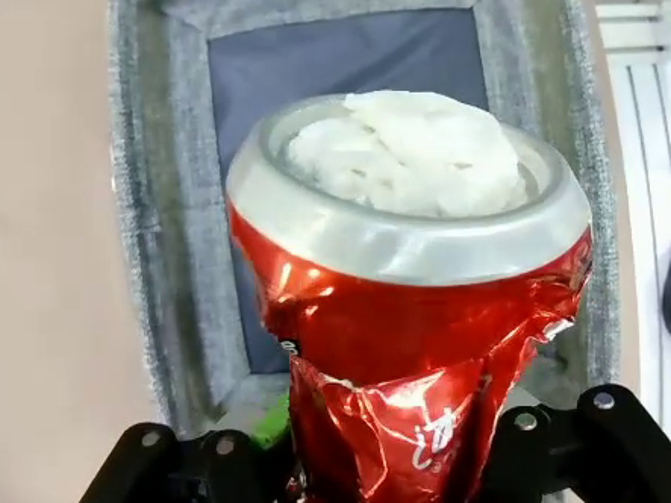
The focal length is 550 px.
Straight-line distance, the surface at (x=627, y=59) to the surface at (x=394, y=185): 459mm.
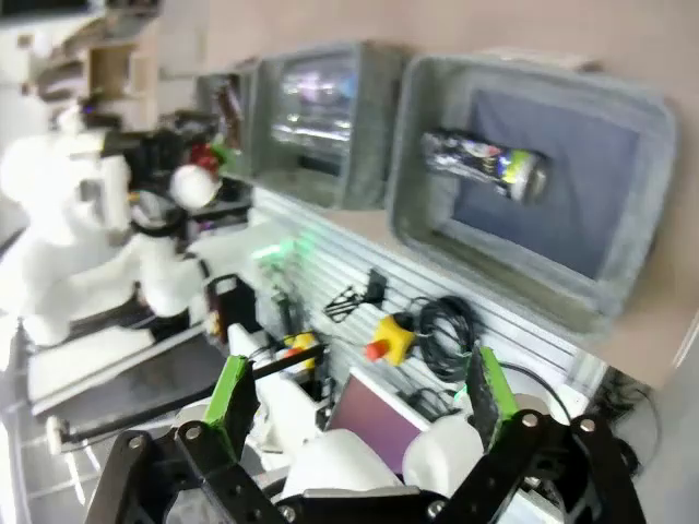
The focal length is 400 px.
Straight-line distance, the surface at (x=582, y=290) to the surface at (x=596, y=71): 227mm.
